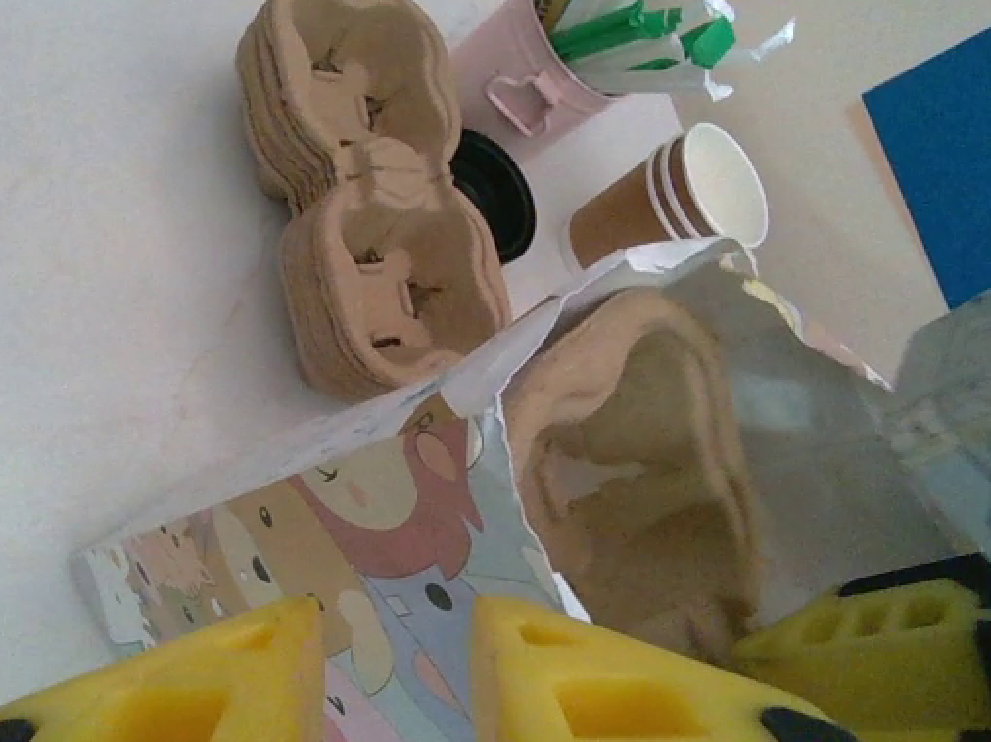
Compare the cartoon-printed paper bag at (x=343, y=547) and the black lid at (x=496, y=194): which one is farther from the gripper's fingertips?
black lid
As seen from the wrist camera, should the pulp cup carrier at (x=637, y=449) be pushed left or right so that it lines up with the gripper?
left
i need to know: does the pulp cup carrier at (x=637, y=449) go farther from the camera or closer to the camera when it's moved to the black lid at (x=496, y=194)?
farther
